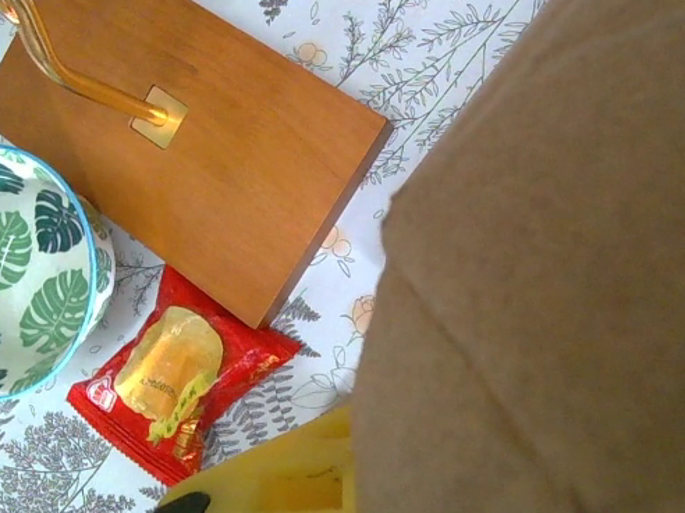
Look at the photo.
Find the distance between the spot at [71, 149] and the camera.
=> 29.6 centimetres
Please report the distance between the lens and the spot at [164, 374].
=> 27.6 centimetres
Say the depth of the spot at [500, 34].
=> 24.9 centimetres
From the camera, how far is the spot at [41, 326]?
=> 30.7 centimetres
Say the depth of the spot at [281, 399].
=> 28.4 centimetres
